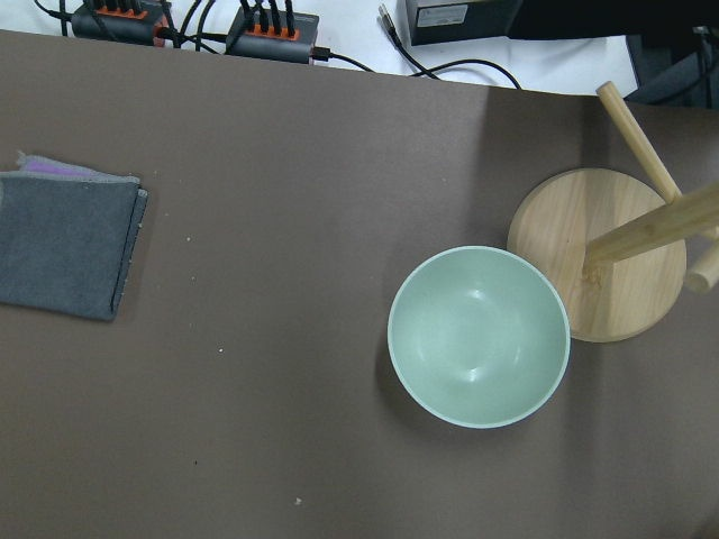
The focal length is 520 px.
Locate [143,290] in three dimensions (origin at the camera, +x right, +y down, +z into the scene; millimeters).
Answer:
(-188, 19, 448)

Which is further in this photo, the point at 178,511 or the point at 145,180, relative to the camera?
the point at 145,180

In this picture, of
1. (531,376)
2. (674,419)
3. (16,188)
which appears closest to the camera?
(531,376)

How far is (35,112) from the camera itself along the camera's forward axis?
1.565 feet

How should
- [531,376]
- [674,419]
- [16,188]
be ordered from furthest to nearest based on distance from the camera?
1. [16,188]
2. [674,419]
3. [531,376]

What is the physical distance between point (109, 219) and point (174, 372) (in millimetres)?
143

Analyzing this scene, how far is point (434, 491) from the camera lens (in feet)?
1.372

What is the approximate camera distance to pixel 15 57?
0.487 m

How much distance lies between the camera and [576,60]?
0.592 meters

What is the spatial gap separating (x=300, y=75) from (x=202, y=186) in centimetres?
13.7

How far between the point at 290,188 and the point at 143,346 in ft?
0.607

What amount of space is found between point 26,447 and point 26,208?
0.202 m

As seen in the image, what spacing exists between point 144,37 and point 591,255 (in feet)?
1.675

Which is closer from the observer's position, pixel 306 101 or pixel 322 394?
pixel 322 394

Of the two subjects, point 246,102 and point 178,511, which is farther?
point 246,102

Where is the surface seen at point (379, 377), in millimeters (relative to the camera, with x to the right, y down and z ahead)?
(15, 92, 434)

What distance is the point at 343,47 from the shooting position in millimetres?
591

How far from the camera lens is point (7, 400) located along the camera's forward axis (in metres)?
0.433

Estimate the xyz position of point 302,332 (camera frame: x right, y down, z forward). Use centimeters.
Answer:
(-4.9, 5.5, 44.1)

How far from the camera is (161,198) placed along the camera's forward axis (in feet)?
1.516

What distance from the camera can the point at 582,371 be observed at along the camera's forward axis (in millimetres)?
433

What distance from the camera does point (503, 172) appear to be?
46.3 centimetres

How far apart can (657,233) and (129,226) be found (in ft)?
1.341
